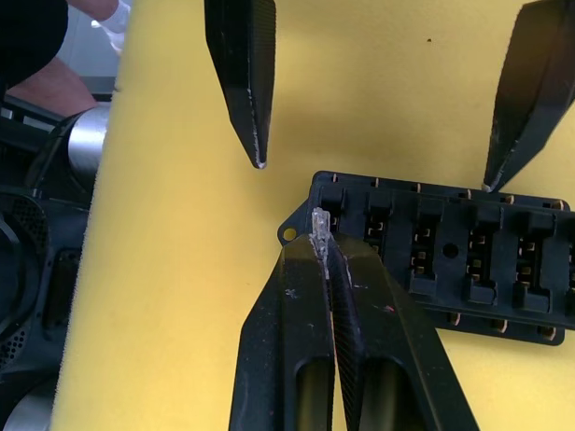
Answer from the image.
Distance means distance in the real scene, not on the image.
What is the Euclidean distance between the point at (x=475, y=341) and the point at (x=380, y=154)? Round it. Answer in a sentence.
Answer:
I get 7 cm.
the point at (x=509, y=164) vs the point at (x=428, y=49), which is further away
Answer in a sentence.
Answer:
That would be the point at (x=428, y=49).
What's the spatial distance between the point at (x=258, y=89) and the point at (x=506, y=114)? Round it. Tell me briefly.
Answer:
7 cm or so.
Compute the depth of the point at (x=475, y=341) in camera coordinates. Round it. Tell me briefly.
Answer:
Estimated at 12 cm.
